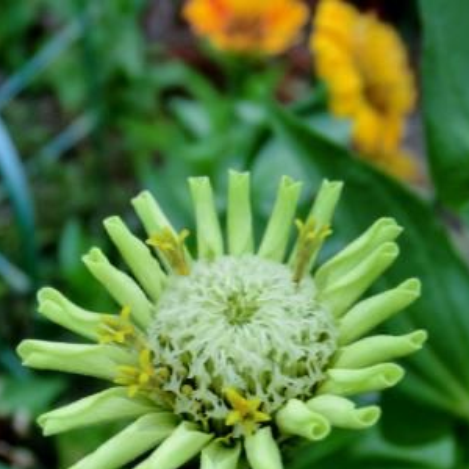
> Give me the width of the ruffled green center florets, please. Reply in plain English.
Maybe 22 mm.
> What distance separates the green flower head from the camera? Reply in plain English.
The depth is 189 mm.
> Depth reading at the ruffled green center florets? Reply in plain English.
189 mm from the camera.
